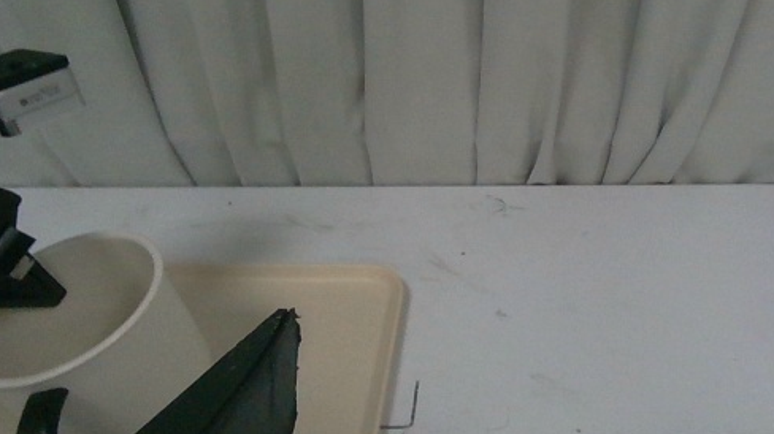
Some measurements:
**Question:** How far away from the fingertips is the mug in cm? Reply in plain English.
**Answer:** That's about 25.7 centimetres.

